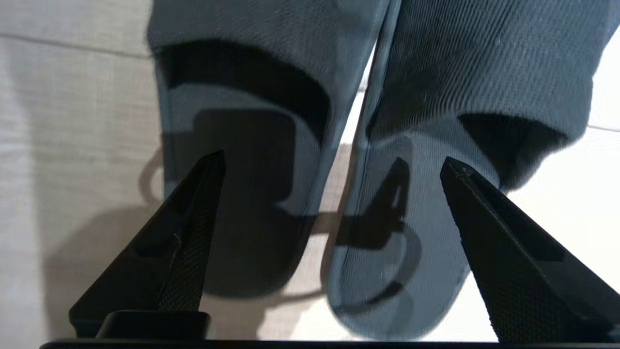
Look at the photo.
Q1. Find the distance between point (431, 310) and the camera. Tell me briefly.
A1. Roughly 17.7 centimetres from the viewpoint.

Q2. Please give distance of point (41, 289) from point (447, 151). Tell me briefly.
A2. Just about 23.0 centimetres.

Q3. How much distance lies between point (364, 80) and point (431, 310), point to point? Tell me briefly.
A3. Close to 13.3 centimetres.

